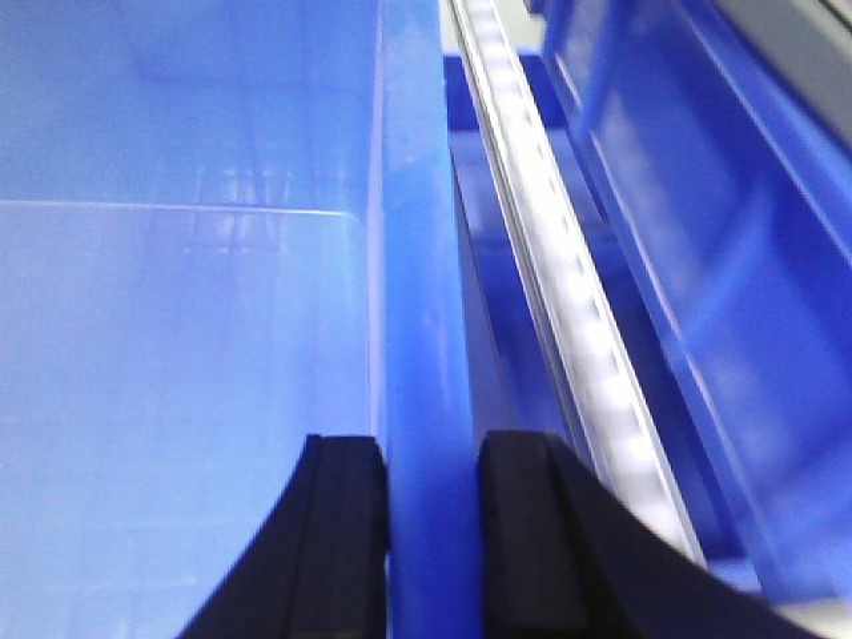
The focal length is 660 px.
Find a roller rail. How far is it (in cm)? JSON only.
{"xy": [559, 294], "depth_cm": 42.3}
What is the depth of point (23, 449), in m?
0.26
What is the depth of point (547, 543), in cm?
8.3
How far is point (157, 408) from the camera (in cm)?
27.2
